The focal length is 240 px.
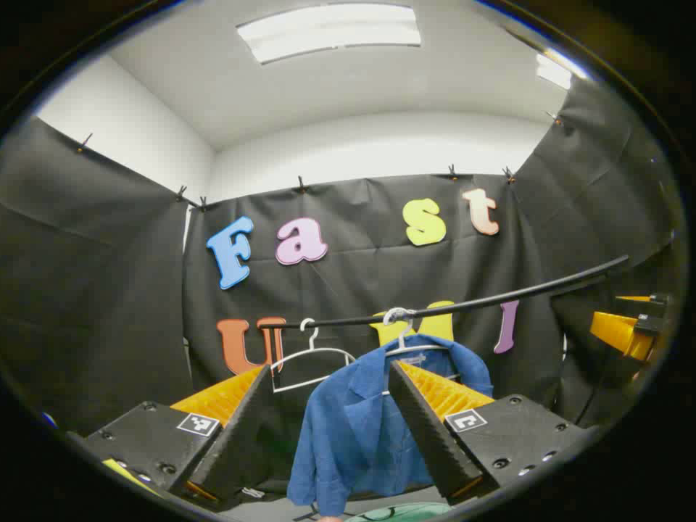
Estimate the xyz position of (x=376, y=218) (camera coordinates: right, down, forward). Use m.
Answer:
(0.125, -0.207, 0.979)

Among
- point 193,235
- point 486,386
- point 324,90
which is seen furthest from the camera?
point 324,90

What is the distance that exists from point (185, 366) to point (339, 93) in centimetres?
280.7

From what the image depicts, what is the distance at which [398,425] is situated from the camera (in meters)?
0.325

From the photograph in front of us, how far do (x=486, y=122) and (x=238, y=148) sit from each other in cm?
292.9

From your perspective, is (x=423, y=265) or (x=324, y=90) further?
(x=324, y=90)

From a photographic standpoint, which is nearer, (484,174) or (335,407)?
(335,407)

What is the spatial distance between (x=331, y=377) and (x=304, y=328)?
18.9 cm

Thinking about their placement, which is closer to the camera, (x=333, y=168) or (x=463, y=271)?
(x=463, y=271)

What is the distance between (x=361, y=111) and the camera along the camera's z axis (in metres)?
2.112

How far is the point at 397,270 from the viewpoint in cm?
87.9

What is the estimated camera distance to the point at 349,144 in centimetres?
199.8

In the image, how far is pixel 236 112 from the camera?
1.807 m

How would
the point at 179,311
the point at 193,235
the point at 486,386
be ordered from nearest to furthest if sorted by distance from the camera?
1. the point at 486,386
2. the point at 179,311
3. the point at 193,235

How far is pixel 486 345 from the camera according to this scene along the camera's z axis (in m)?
0.722

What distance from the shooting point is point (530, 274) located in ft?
2.419

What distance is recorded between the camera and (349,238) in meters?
0.942

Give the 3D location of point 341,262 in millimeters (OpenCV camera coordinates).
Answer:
(-27, 5, 899)

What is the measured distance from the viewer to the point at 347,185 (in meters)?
1.073

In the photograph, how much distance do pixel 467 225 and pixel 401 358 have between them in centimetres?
76.8

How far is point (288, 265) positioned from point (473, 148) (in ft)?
6.686

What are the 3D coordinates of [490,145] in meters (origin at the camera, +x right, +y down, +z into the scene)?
(1.415, -1.279, 1.674)

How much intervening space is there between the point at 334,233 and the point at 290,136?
2000 millimetres
